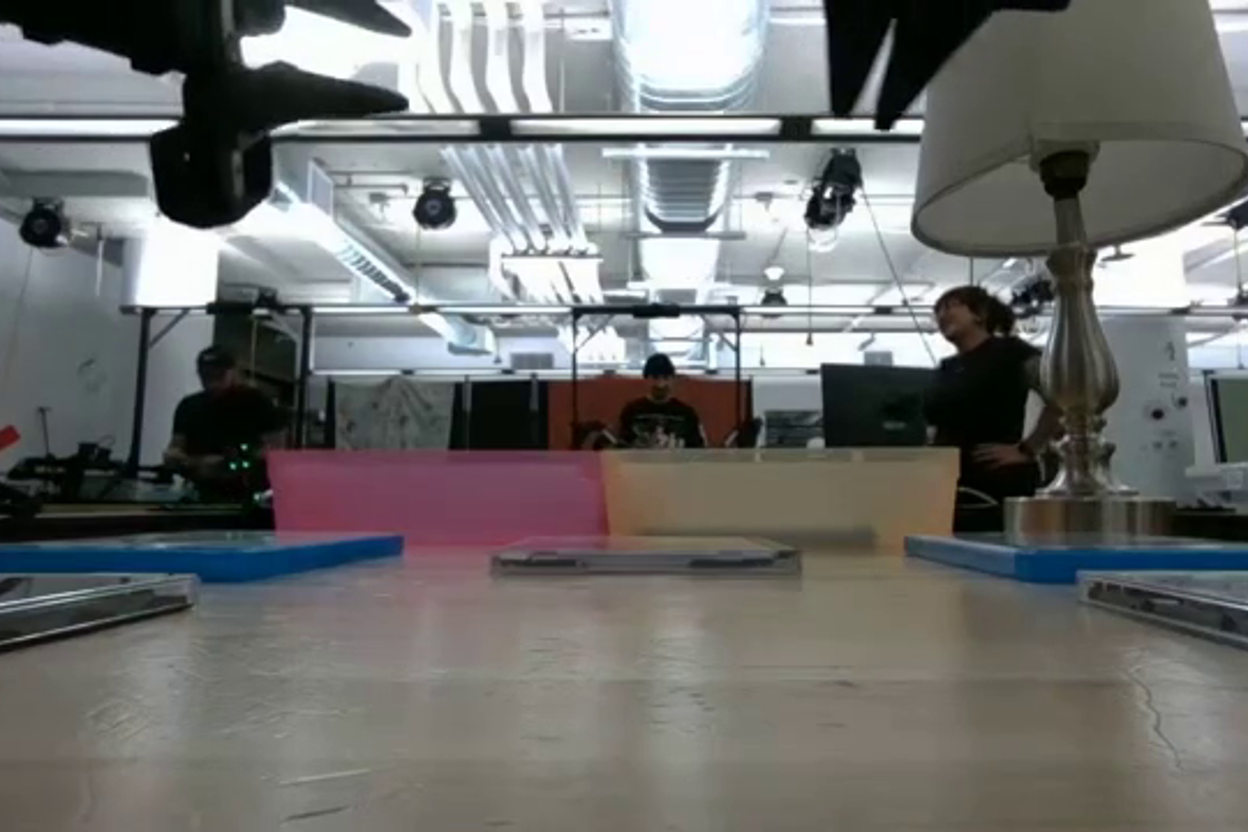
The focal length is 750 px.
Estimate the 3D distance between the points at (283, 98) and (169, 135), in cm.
6.1
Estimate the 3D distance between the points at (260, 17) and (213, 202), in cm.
11.2
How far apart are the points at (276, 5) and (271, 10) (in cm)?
0.4
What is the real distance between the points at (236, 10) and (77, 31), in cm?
7.8
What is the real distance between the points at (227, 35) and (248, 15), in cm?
5.6
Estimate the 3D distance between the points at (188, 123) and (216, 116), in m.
0.01
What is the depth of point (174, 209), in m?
0.35
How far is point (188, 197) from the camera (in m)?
0.35
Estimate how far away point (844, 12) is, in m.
0.36
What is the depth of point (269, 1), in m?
0.39
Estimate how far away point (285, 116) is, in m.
0.34
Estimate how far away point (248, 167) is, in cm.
39.4
